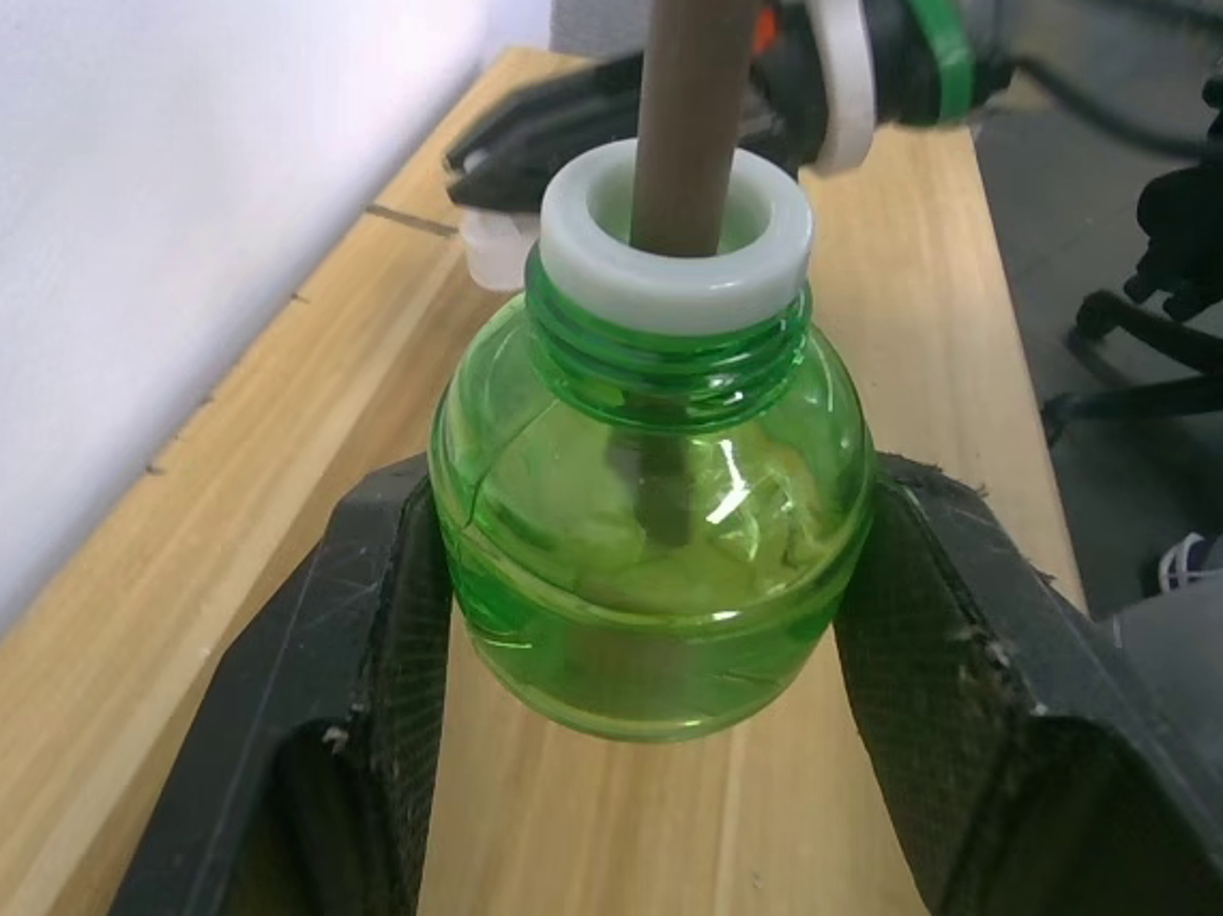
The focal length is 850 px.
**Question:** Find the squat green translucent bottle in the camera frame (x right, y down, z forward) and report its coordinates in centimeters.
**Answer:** [0.7, 0.5, 6.8]

